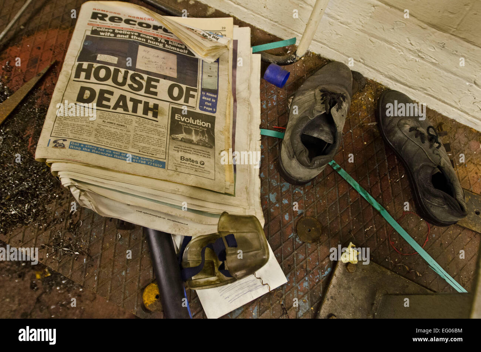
1. Could a parallel gripper set to 0.8 inches close around the black pipe at (x=168, y=274)? Yes or no?
No.
2. Measure longest side of the green strap loop at (x=386, y=216).
19.9 inches.
3. i need the depth for the black pipe at (x=168, y=274)
22.0 inches.
4. Roughly how long would you say the black work boot at (x=421, y=158) is?
11.3 inches.
